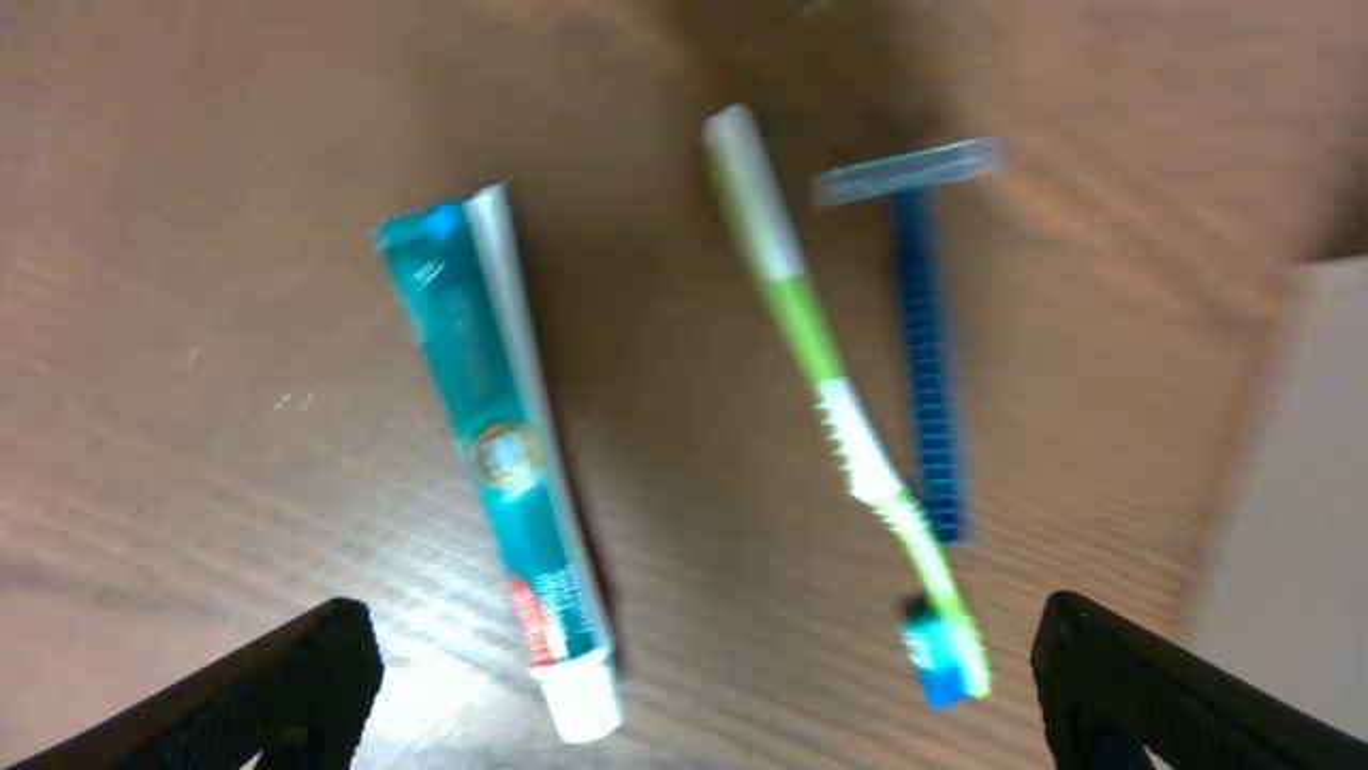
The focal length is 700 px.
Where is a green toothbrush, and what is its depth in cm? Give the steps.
Position in the image: (947, 655)
Opposite edges: (721, 113), (965, 695)
Size in the image = √((965 − 721)² + (695 − 113)²) = 631 px
Physical size ≈ 18.3 cm
Depth = focal length × physical size / size in the image = 700 × 18.3 / 631 = 20.3 cm
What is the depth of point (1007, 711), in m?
0.218
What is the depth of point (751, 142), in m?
0.200
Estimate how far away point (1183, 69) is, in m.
0.221
